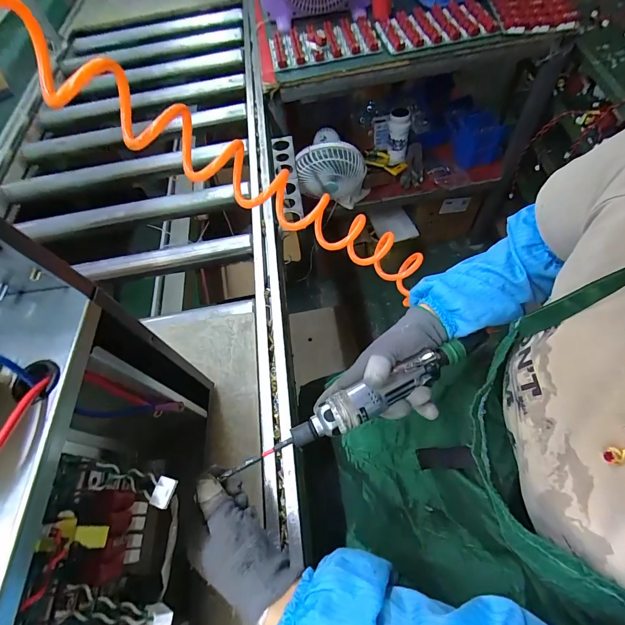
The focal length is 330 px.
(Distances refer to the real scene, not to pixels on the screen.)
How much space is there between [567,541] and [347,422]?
19.0 cm

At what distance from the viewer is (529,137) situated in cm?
99.3

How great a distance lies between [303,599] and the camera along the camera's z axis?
0.876 ft

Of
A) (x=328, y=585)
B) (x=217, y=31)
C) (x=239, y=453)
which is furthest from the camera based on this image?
(x=217, y=31)

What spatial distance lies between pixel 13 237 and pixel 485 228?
142.8cm

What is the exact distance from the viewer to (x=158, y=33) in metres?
1.11

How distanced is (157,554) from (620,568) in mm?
383

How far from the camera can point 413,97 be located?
131.2 centimetres

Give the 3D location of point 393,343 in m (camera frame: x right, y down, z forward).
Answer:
(0.090, 0.034, 0.371)

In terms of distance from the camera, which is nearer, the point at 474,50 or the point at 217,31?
the point at 474,50

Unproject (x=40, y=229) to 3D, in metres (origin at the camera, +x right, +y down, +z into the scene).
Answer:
(-0.551, -0.169, 0.695)

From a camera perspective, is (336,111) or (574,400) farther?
(336,111)

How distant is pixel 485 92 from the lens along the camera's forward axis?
1177mm

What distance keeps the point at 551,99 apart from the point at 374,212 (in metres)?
0.56

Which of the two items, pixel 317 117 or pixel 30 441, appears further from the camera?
pixel 317 117

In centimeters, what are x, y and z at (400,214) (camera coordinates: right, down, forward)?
(32.5, -36.2, 123.5)

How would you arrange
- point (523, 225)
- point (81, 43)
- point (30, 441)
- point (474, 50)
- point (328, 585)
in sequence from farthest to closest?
point (81, 43)
point (474, 50)
point (523, 225)
point (328, 585)
point (30, 441)

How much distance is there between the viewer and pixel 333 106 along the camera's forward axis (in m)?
1.17

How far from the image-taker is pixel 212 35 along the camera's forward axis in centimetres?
103.9

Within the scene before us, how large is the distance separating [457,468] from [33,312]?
1.428 ft

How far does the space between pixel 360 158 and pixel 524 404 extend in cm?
82.8

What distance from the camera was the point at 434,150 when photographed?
1165mm

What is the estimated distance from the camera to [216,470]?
1.143 feet
